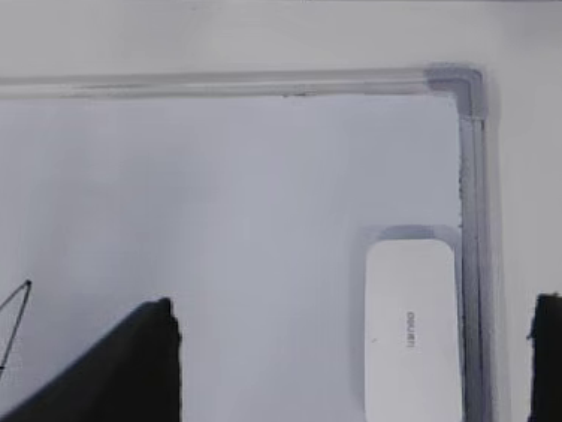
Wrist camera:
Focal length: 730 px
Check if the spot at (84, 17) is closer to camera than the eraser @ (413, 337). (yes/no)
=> no
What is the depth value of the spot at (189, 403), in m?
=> 0.531m
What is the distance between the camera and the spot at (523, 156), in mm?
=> 546mm
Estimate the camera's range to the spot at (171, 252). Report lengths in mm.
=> 583mm
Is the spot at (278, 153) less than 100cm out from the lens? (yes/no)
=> yes
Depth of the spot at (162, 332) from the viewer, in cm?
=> 11.0cm
